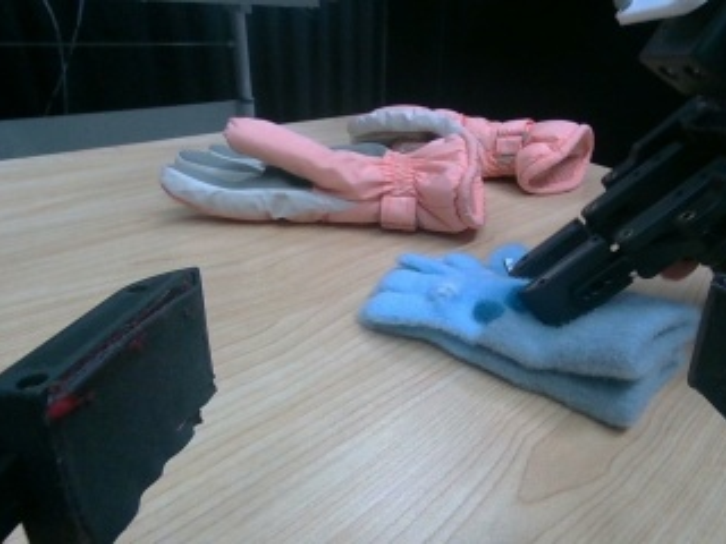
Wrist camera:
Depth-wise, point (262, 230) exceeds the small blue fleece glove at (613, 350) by 15.2 centimetres.
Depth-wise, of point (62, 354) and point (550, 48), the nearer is point (62, 354).
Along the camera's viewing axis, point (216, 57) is 175.2 centimetres out.
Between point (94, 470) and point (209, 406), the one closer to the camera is point (94, 470).
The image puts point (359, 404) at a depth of 18.4 centimetres.
